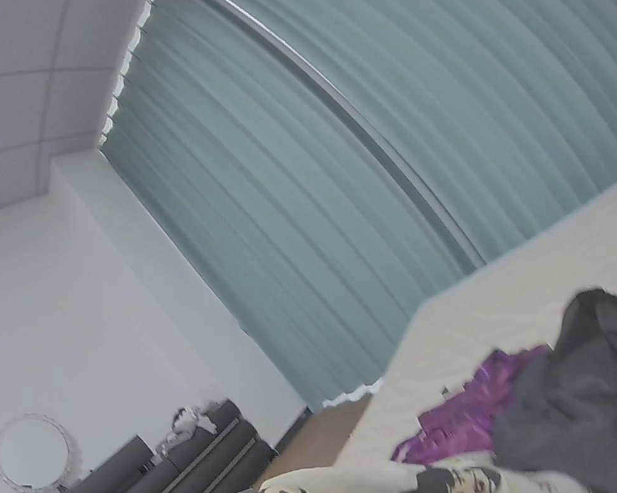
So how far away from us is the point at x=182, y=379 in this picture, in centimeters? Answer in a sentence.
The depth of the point at x=182, y=379 is 217.1cm.
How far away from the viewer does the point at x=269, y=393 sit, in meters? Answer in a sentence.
In camera coordinates, the point at x=269, y=393 has a depth of 2.175m.
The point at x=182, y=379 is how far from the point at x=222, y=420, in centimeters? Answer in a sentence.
The straight-line distance between the point at x=222, y=420 and the point at x=182, y=379 is 54.0cm.
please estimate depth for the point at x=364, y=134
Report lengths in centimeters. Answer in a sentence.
The camera sees the point at x=364, y=134 at a depth of 160.0cm.
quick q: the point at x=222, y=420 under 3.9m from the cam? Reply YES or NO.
YES
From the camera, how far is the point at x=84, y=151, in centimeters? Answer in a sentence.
The point at x=84, y=151 lies at roughly 244.9cm from the camera.
